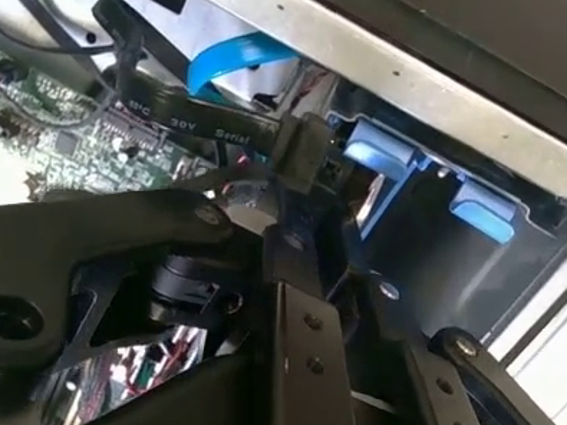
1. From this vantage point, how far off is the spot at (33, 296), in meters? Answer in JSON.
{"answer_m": 0.074}
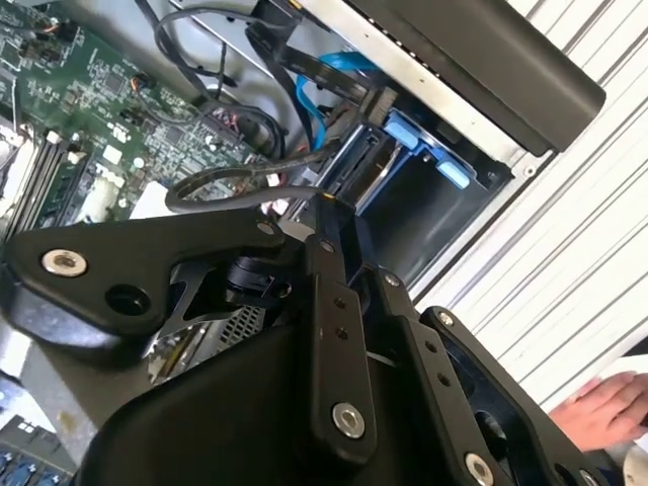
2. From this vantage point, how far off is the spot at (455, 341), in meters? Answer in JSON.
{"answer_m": 0.109}
